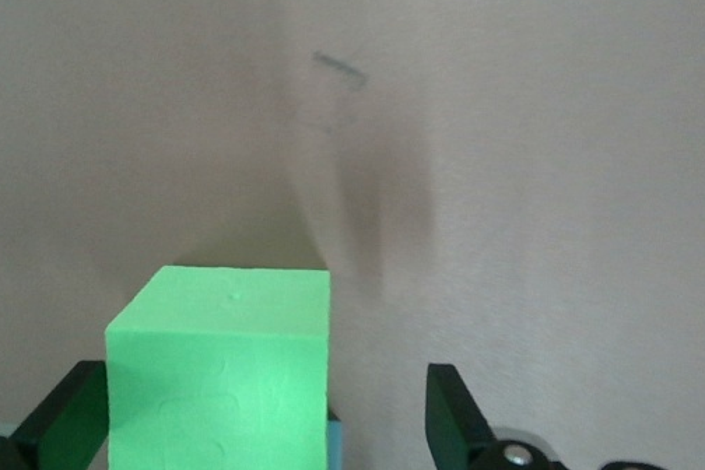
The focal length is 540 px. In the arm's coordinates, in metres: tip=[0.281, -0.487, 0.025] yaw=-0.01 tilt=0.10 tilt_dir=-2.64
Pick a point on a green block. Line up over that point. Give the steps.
Green block: at (217, 351)
Going straight down, the gripper lands at: (266, 394)
Gap right in the picture ≈ -0.008 m
Gap up in the picture ≈ 0.024 m
Picture right, in the arm's axes = (cos(yaw), sin(yaw)) = (cos(-0.01), sin(-0.01)) = (1.000, -0.010)
Picture up, in the arm's axes = (-sin(yaw), cos(yaw)) = (0.010, 1.000)
Move = gap right × picture right + gap up × picture up = -0.008 × (1.000, -0.010) + 0.024 × (0.010, 1.000) = (-0.008, 0.024) m
Target = tip + move = (0.281, -0.487) + (-0.008, 0.024) = (0.273, -0.463) m
Distance to move = √((-0.008)² + 0.024²) = 0.025 m
Lined up before the move (within 0.02 m)? 0.025 ≥ 0.02, so no
